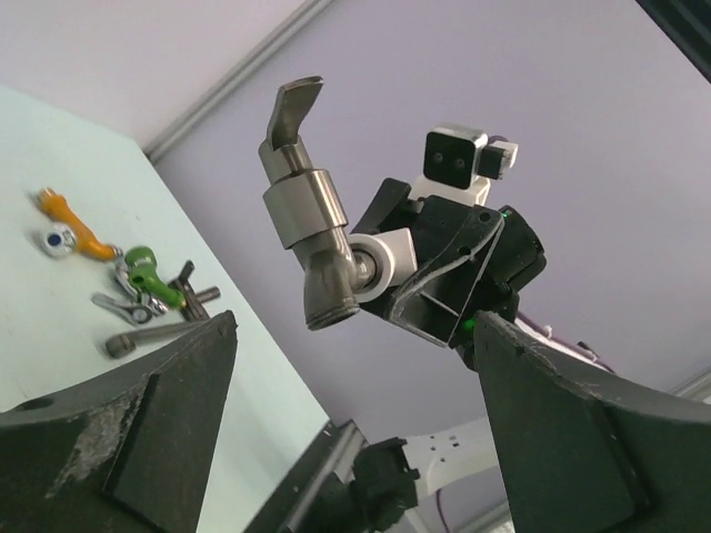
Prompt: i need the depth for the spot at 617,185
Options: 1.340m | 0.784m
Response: 0.784m

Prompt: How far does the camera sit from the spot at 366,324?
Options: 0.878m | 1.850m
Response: 0.878m

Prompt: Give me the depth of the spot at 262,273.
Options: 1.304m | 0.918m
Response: 0.918m

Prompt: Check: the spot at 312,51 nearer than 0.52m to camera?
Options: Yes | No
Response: No

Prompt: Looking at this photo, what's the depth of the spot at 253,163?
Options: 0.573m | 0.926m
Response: 0.926m

